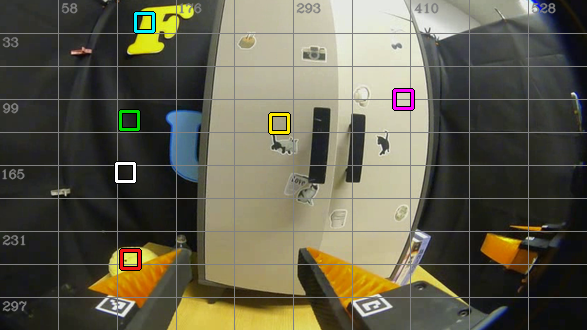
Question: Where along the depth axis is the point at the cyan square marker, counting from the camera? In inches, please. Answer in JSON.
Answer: {"value_in": 25.7}

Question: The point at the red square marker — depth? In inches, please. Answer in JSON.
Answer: {"value_in": 18.6}

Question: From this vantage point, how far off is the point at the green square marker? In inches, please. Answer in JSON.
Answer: {"value_in": 27.4}

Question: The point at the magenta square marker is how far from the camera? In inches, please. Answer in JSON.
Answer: {"value_in": 16.7}

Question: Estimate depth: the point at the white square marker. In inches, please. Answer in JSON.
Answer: {"value_in": 27.5}

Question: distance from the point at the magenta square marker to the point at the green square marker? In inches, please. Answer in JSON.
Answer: {"value_in": 36.3}

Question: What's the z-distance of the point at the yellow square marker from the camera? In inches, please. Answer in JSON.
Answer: {"value_in": 15.3}

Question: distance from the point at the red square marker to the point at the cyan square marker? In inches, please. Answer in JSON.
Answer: {"value_in": 43.3}

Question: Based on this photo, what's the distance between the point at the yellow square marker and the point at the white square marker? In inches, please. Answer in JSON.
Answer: {"value_in": 27.8}

